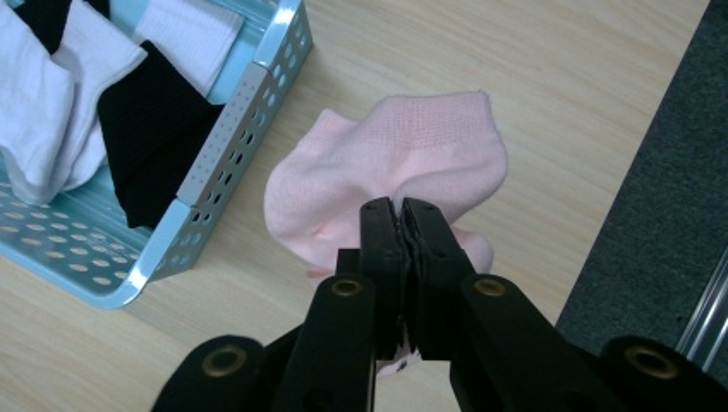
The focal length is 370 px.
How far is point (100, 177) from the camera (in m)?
0.27
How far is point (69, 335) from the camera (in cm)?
26.7
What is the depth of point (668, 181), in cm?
87.6
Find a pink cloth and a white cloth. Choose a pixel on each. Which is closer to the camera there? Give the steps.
Pink cloth: at (423, 151), depth ≈ 12.4 cm
White cloth: at (36, 83), depth ≈ 24.6 cm
Compare the depths: 12.4 < 24.6
Answer: pink cloth
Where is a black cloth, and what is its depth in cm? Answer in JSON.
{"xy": [158, 115], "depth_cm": 25.0}
